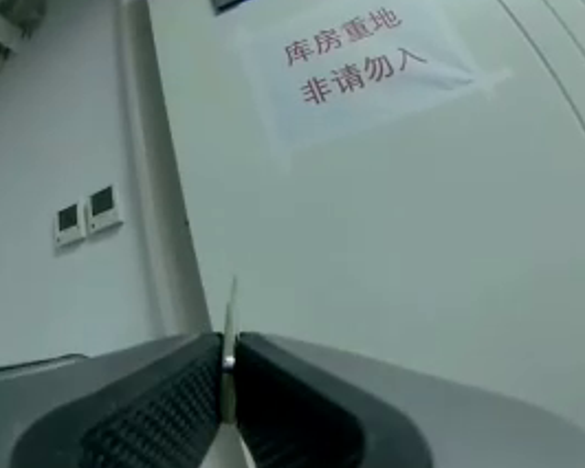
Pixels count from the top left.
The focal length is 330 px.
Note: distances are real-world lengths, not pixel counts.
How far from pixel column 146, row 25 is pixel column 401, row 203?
Close to 25.6 in.
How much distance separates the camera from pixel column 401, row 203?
16.2 in from the camera.
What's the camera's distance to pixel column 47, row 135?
Close to 25.9 in.
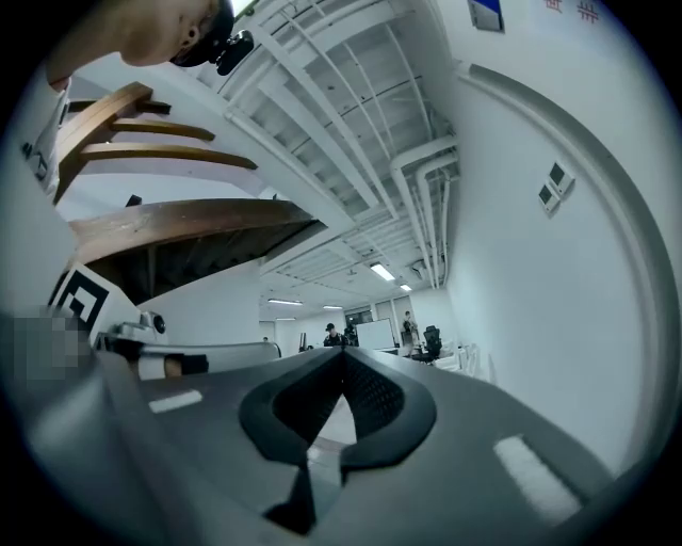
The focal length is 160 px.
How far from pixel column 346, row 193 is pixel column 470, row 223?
Close to 47.8 in.
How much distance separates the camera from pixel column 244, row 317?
69.3 in from the camera.
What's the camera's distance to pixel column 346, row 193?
Close to 60.9 in.
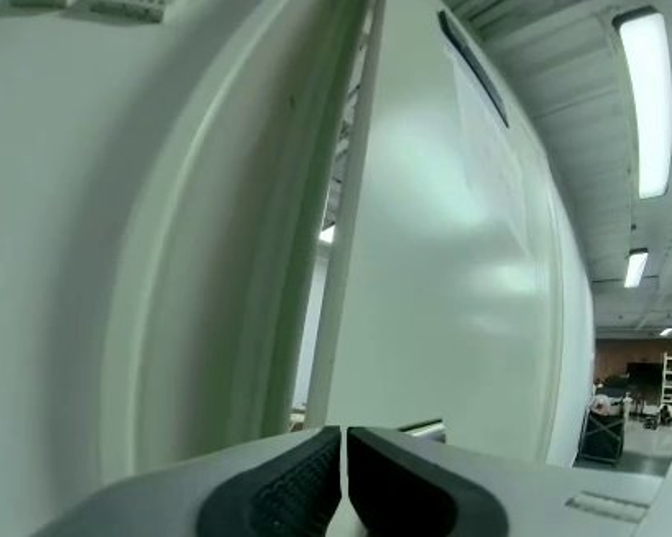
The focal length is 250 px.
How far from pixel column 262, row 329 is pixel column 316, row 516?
Close to 4.3 in.
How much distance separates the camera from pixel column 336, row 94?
8.7 in from the camera.
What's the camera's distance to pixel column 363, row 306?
Close to 5.3 in.
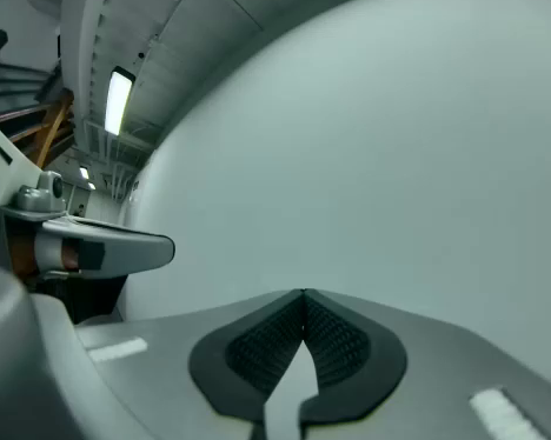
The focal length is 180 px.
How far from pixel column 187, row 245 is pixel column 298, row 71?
Close to 27.8 in.
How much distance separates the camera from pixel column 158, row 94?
56.1 in from the camera.
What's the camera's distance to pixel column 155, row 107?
Close to 63.8 in.
